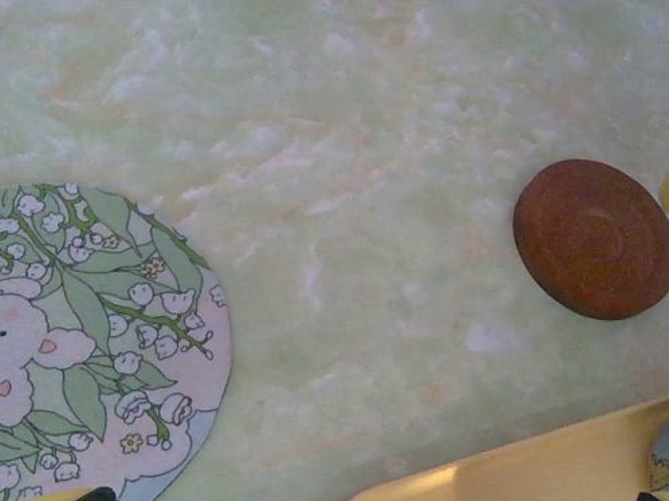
Prompt: Verify: width of the brown round coaster @ 594,236 > 10 inches?
Response: nope

Prompt: Give me the range from the camera to the floral coaster @ 85,347. [inches]
Response: roughly 9.7 inches

